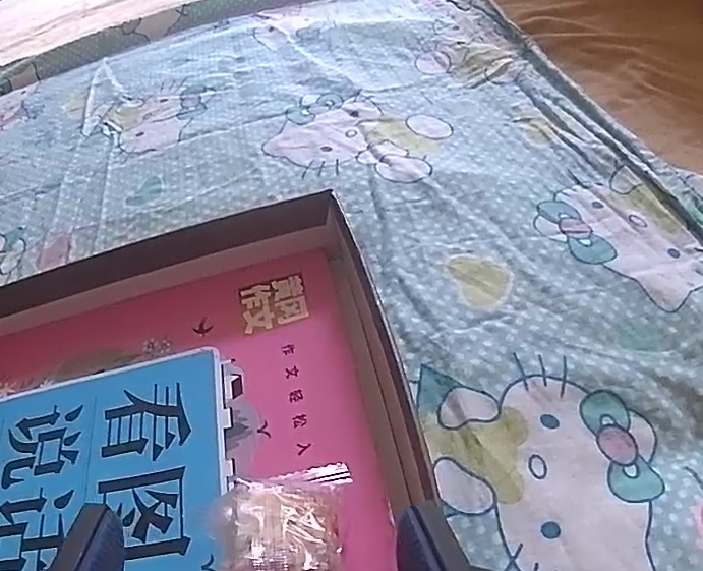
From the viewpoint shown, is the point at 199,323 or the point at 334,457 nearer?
the point at 334,457

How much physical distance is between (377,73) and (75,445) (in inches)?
13.47

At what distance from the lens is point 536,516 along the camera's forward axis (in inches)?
7.78

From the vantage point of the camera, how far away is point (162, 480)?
225 millimetres

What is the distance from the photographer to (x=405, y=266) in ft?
0.98

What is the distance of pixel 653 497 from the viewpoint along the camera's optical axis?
197 millimetres

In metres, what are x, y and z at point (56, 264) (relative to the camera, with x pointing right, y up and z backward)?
(-0.177, 0.016, -0.349)

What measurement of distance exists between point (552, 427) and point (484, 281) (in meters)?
0.08

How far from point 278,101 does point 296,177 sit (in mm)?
104

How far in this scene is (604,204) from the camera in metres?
0.31

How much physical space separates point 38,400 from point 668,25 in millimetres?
562

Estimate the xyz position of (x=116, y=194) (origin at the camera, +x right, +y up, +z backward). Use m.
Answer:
(-0.152, 0.062, -0.387)

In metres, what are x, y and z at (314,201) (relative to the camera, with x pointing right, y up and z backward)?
(-0.017, 0.040, -0.297)

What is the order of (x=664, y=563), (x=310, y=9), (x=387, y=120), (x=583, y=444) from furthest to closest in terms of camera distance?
1. (x=310, y=9)
2. (x=387, y=120)
3. (x=583, y=444)
4. (x=664, y=563)

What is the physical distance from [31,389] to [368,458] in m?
0.17

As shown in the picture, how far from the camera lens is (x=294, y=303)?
285mm

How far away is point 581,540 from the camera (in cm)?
18.8

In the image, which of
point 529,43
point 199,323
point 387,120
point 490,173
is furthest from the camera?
point 529,43

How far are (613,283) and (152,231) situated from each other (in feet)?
0.82

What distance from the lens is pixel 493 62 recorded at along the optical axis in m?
0.44

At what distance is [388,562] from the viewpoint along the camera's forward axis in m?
0.19

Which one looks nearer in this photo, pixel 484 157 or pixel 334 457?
pixel 334 457

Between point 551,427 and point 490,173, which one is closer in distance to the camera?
point 551,427
